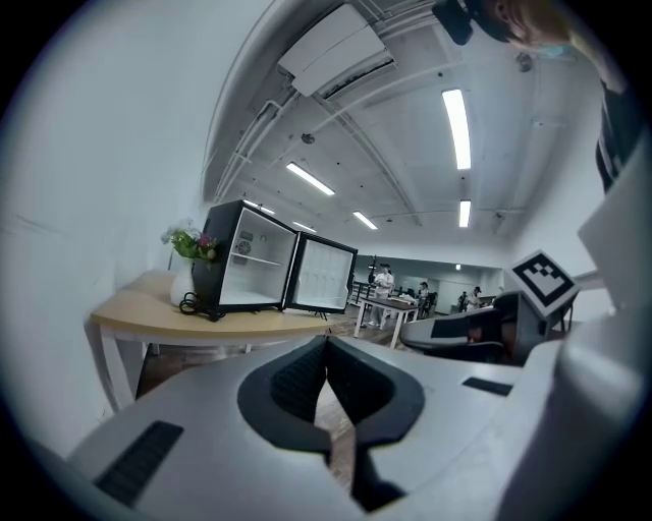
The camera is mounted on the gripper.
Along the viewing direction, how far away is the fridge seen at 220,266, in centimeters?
The camera is 55.1 centimeters from the fridge seen at 220,266.

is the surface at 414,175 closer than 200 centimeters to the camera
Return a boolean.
False

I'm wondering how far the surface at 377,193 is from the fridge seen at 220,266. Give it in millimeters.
Close to 4498 millimeters.

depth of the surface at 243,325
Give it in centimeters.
Maybe 54.2 centimeters.

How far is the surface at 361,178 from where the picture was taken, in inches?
About 143.5 inches.

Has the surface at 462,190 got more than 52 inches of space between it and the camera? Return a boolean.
True

